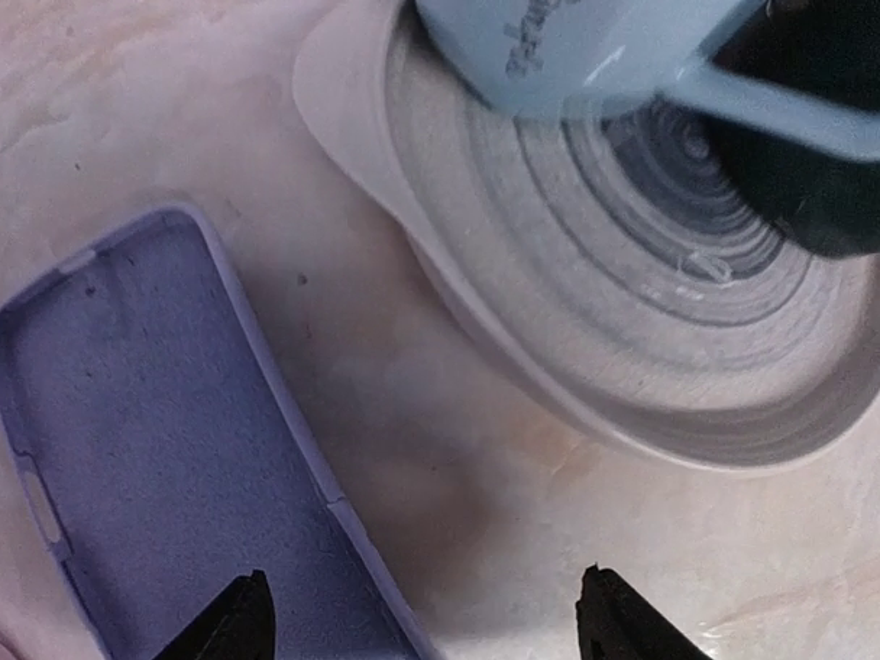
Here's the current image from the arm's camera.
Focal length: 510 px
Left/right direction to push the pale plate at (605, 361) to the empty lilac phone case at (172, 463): left.
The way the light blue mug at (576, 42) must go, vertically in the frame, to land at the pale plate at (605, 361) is down.
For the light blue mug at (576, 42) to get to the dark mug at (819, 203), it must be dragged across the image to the right.
